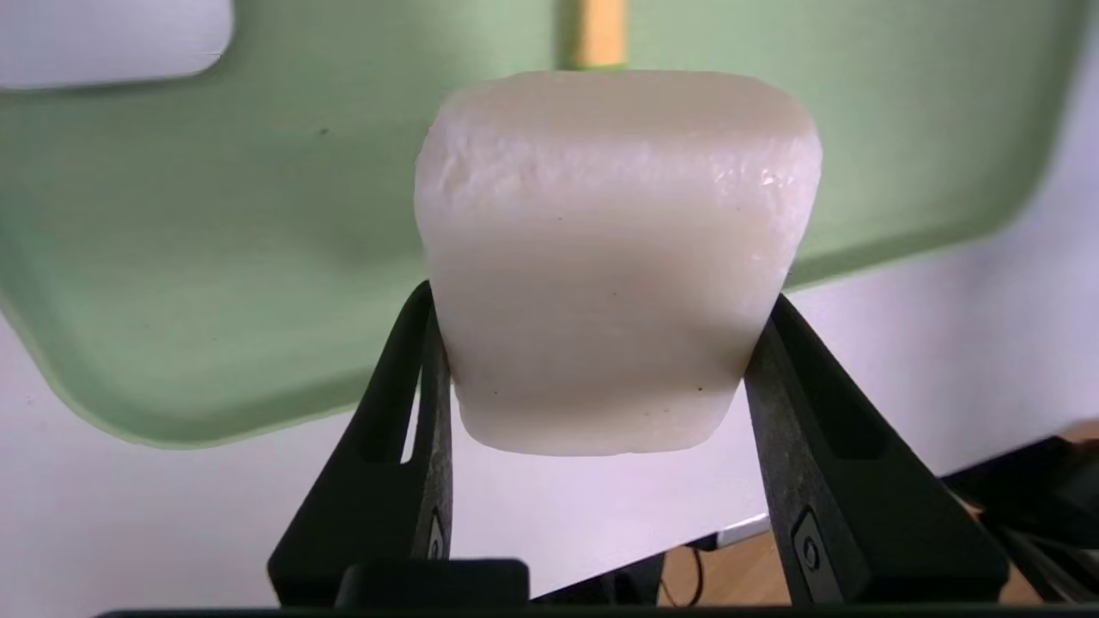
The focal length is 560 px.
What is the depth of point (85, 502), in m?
0.185
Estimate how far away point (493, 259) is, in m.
0.087
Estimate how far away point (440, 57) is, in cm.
16.5
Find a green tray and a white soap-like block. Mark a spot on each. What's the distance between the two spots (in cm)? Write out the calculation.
Green tray: at (172, 258), depth ~ 16.3 cm
White soap-like block: at (614, 258), depth ~ 8.6 cm
Difference across the image ~ 12.1 cm
Depth difference = 16.3 - 8.6 = 7.7 cm
Total distance = sqrt(difference across the image**2 + depth difference**2) = sqrt(12.1**2 + 7.7**2) = 14.3 cm
